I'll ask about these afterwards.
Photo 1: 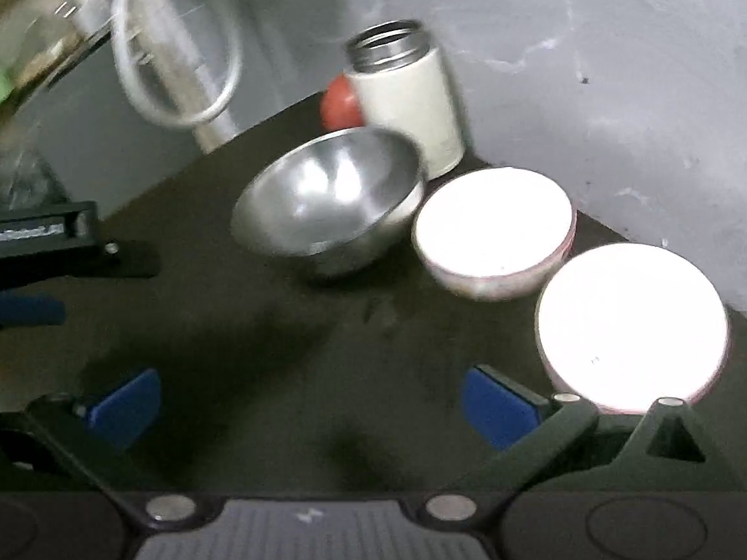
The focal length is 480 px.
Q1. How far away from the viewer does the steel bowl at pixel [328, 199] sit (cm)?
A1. 32.2cm

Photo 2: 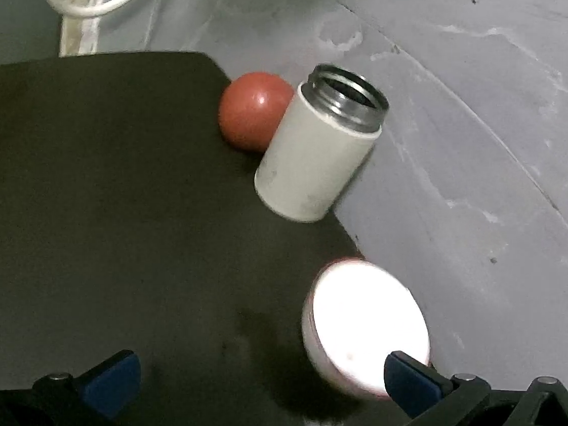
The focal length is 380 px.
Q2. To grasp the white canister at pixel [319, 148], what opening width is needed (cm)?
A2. 6.5cm

